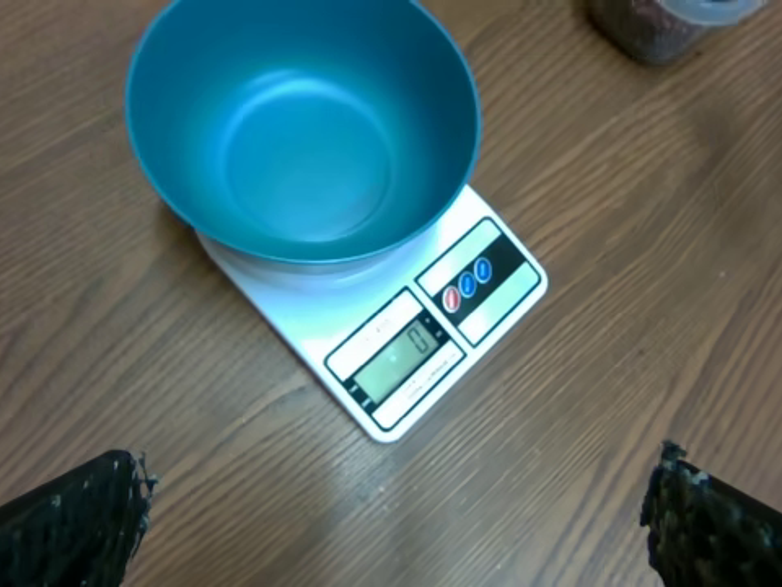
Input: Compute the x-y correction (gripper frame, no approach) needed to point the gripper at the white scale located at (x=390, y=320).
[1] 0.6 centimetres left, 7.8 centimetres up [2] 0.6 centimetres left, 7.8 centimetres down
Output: [2]
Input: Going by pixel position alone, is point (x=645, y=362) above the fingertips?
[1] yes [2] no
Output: [1]
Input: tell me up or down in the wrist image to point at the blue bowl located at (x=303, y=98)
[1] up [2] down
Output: [1]
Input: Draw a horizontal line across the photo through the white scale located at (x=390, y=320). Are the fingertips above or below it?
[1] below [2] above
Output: [1]
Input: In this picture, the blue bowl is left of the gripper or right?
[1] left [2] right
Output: [1]
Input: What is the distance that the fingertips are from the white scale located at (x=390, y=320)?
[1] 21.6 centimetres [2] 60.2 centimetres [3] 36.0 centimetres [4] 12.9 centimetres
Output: [1]
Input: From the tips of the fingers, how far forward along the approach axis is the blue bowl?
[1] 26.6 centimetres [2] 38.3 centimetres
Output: [1]
